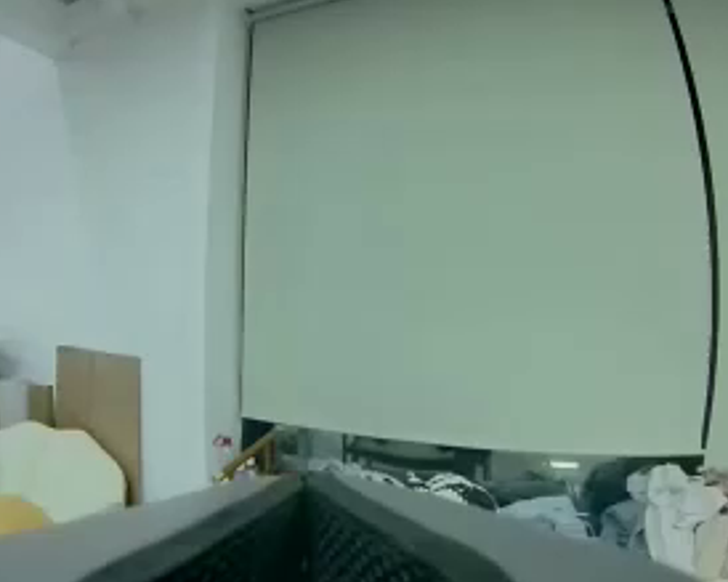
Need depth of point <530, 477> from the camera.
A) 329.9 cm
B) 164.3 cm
B
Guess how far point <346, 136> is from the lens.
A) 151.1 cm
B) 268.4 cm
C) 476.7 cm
A
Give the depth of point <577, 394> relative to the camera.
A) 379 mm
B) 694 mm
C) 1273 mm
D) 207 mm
C
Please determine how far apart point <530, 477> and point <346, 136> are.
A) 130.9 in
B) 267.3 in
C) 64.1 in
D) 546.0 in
C
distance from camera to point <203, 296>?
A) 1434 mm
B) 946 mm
A
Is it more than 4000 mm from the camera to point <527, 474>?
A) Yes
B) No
B
